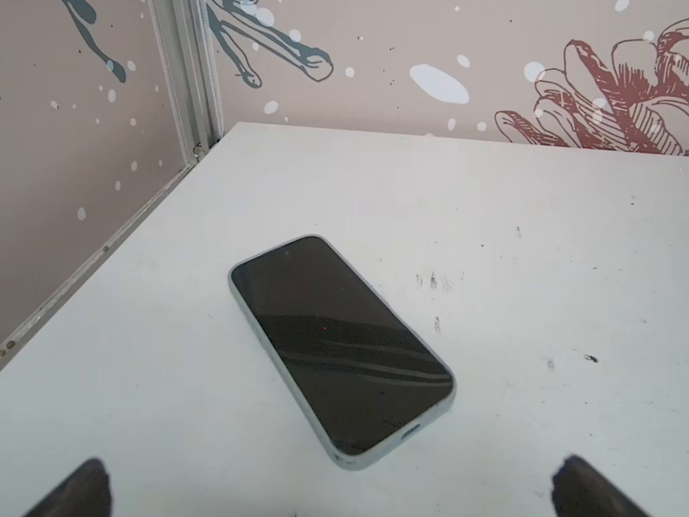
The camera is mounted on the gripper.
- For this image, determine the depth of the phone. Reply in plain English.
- The camera depth at the phone is 22.7 cm.
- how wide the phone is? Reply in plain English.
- For the phone, the width is 7.2 cm.
